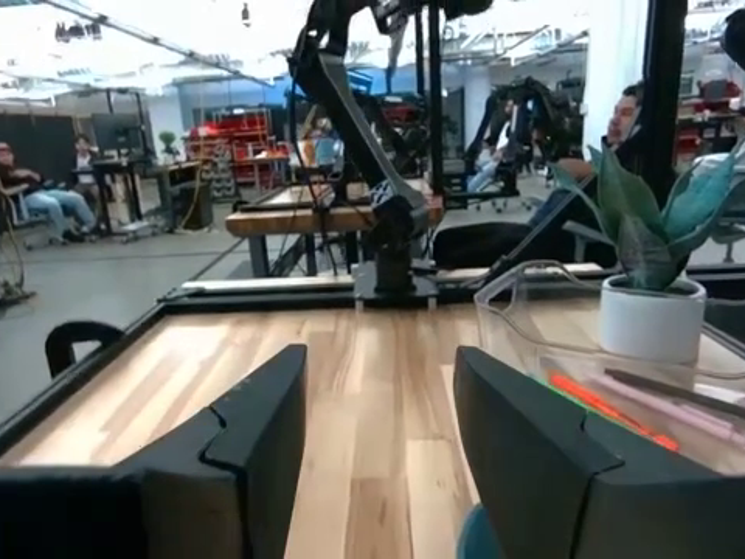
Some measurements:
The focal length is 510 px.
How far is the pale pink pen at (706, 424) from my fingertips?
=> Around 17.6 in
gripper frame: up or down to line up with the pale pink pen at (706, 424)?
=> Down
